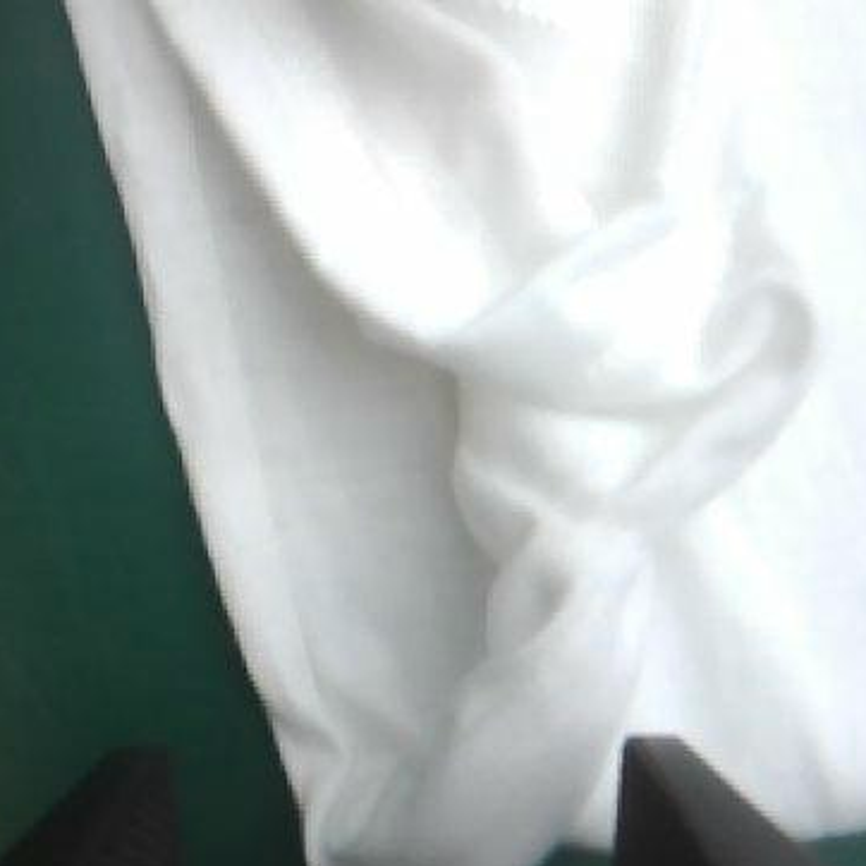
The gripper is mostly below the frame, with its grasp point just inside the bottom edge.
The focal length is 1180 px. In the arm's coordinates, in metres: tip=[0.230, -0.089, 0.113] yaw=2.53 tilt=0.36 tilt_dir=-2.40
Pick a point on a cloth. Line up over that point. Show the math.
Cloth: pixel (644, 364)
Where the gripper would land: (374, 747)
Error right in the image ≈ 0.038 m
Error up in the image ≈ 0.051 m
Image right, in the arm's axes = (cos(yaw), sin(yaw)) = (cos(2.53), sin(2.53)) = (-0.819, 0.574)
Image up, in the arm's axes = (-sin(yaw), cos(yaw)) = (-0.574, -0.819)
Move = error right · image right + error up · image up = 0.038 · (-0.819, 0.574) + 0.051 · (-0.574, -0.819) = (-0.060, -0.020) m
New position = tip + move = (0.230, -0.089) + (-0.060, -0.020) = (0.170, -0.109) m
Length of the move = √((-0.060)² + (-0.020)²) = 0.063 m
Lined up already (within 0.02 m)? 0.063 ≥ 0.02, so no
